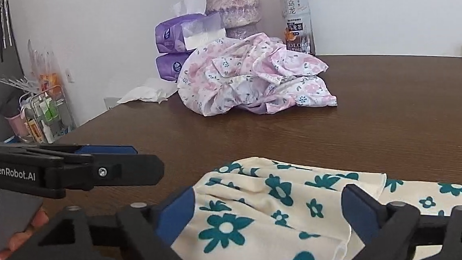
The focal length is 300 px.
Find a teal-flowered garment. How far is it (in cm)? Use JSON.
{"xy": [268, 216], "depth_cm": 17.5}
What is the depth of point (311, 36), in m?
0.65
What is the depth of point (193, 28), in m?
0.55
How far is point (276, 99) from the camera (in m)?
0.41
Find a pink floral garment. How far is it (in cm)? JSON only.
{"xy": [252, 74], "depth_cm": 40.7}
